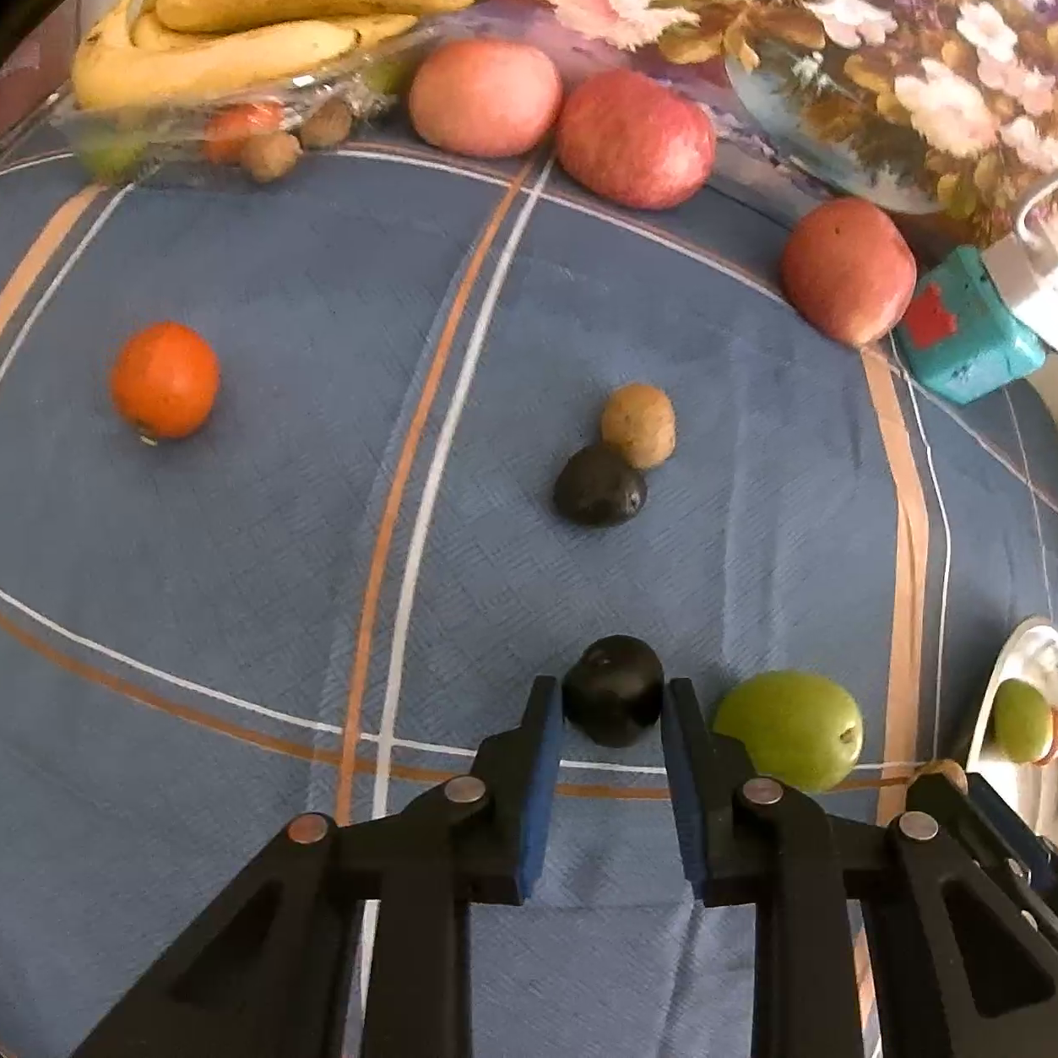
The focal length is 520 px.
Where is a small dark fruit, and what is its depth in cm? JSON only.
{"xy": [613, 690], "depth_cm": 12.1}
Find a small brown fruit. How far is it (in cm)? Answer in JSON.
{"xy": [637, 419], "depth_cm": 15.7}
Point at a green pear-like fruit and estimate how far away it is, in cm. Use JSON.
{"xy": [800, 728], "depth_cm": 12.4}
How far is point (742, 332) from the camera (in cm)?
21.3
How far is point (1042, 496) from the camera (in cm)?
34.6
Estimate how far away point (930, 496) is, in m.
0.236
